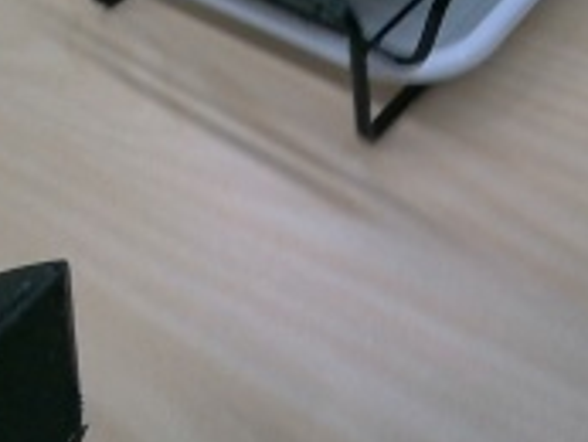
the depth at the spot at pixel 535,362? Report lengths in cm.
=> Its depth is about 15.5 cm.
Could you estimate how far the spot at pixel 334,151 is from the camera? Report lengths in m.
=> Roughly 0.196 m.
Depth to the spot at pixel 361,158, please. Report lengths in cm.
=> 19.3 cm or so.
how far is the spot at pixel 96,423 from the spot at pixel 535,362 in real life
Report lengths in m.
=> Approximately 0.095 m.
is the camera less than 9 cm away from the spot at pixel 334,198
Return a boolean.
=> False
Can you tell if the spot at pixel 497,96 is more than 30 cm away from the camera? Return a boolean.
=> False
